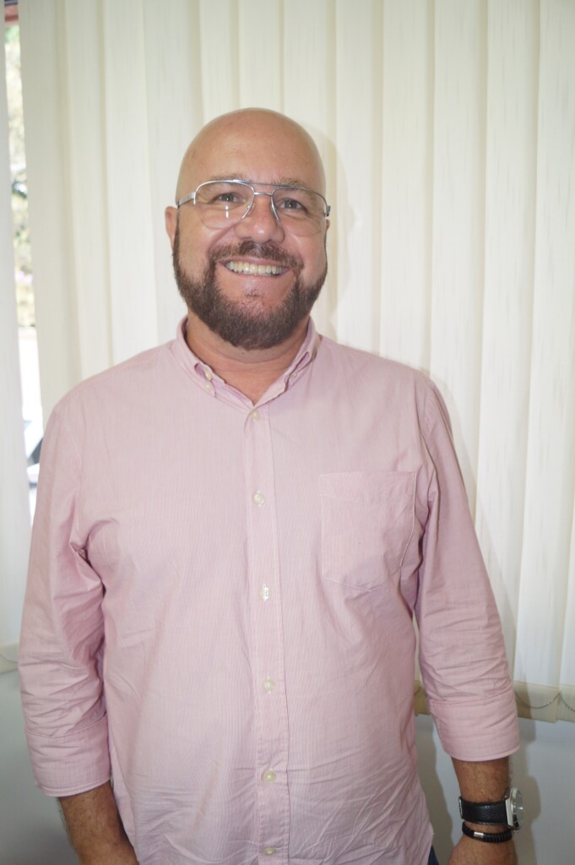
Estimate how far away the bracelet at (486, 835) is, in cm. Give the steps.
Opposite edges: (461, 830), (512, 838)
Real size ≈ 5.9 cm
Apparent size = √((512 − 461)² + (838 − 830)²) = 52 px
Focal length ≈ 650 px
Distance from the camera = focal length × real size ÷ apparent size = 650 × 5.9 ÷ 52 = 73.8 cm
